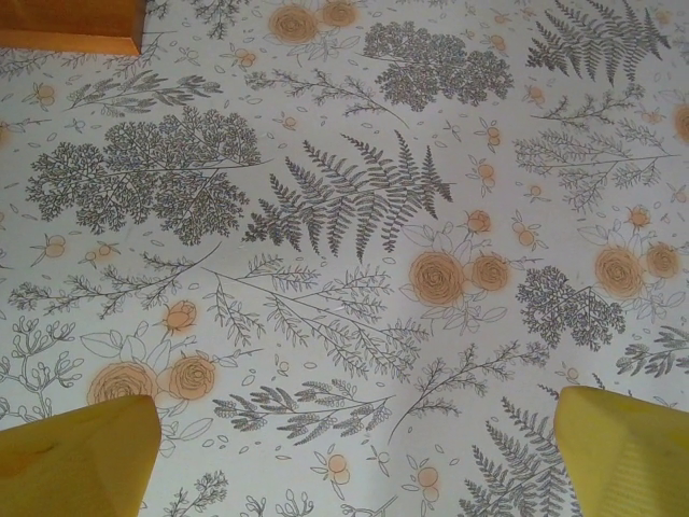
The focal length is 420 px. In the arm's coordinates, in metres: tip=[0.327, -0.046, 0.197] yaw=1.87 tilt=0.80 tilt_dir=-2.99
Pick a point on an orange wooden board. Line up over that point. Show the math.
Orange wooden board: at (68, 26)
Where the gripper would land: (313, 407)
Offset right in the picture ≈ -0.180 m
Offset up in the picture ≈ 0.261 m
Picture right, in the arm's axes = (cos(yaw), sin(yaw)) = (cos(1.87), sin(1.87)) = (-0.295, 0.956)
Picture up, in the arm's axes = (-sin(yaw), cos(yaw)) = (-0.956, -0.295)
Move = offset right * picture right + offset up * picture up = -0.180 * (-0.295, 0.956) + 0.261 * (-0.956, -0.295) = (-0.196, -0.249) m
Goal = tip + move = (0.327, -0.046) + (-0.196, -0.249) = (0.131, -0.295) m
Distance to move = sqrt((-0.196)^2 + (-0.249)^2) = 0.317 m
Lined up before moving (within 0.02 m)? 0.317 >= 0.02, so no
